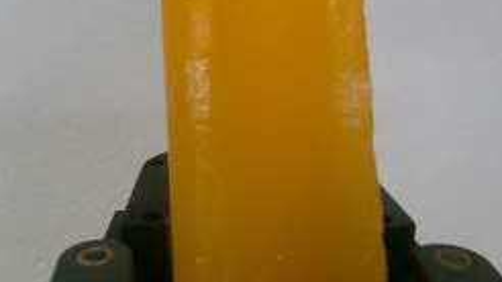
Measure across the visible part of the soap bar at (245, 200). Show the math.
Physical span ≈ 3.5 cm
Endpoints: (172, 203), (378, 195)
Apparent span = √((378 - 172)² + (203 - 195)²) = 206 px
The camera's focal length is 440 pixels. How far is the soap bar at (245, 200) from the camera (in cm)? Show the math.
Depth = focal length · physical span / apparent span = 440 · 3.5 / 206 = 7.5 cm
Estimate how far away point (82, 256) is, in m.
0.078
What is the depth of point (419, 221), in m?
0.161
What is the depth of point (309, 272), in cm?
7.2
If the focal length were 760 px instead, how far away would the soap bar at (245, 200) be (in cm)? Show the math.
Depth = focal length · physical span / apparent span = 760 · 3.5 / 206 = 12.9 cm
